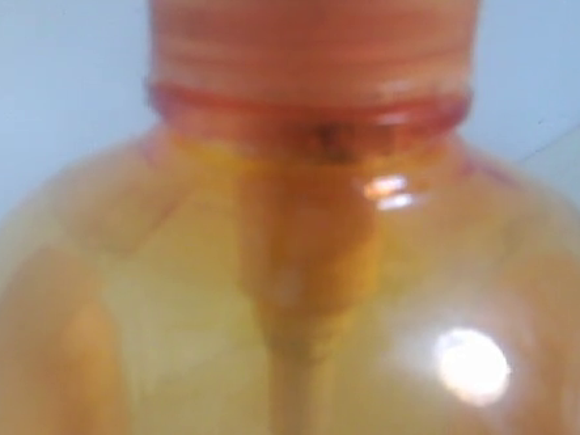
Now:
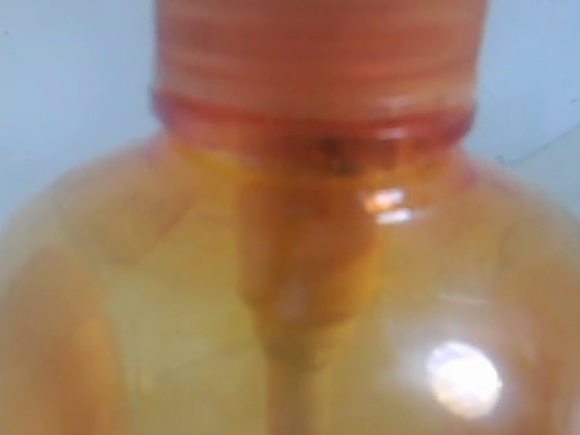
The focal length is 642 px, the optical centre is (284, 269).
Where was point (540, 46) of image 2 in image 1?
[509, 62]
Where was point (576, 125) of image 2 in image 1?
[547, 138]
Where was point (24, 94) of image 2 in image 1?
[0, 113]
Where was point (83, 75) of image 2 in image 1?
[59, 93]
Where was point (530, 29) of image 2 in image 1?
[500, 46]
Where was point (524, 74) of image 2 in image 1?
[495, 89]
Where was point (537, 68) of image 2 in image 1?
[507, 84]
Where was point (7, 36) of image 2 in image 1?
out of view
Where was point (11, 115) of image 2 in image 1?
out of view
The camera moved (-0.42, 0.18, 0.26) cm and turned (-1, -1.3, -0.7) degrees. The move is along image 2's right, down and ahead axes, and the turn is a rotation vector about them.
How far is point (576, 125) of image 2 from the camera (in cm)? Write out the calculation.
Match in image 1: (547, 138)
Lens distortion: small
Corrected for the turn = (547, 138) rotated by (1, 1.3, 0.7) degrees = (567, 128)
Parallax in x = 567 - 576 = -9 px, too small to triangulate
Depth ~ 39.0 cm
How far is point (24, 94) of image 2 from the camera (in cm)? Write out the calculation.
Match in image 1: (0, 113)
Lens distortion: small
Corrected for the turn = (0, 113) rotated by (1, 1.3, 0.7) degrees = (18, 99)
Parallax in x = 18 - 24 = -6 px, too small to triangulate
Depth ~ 35.9 cm
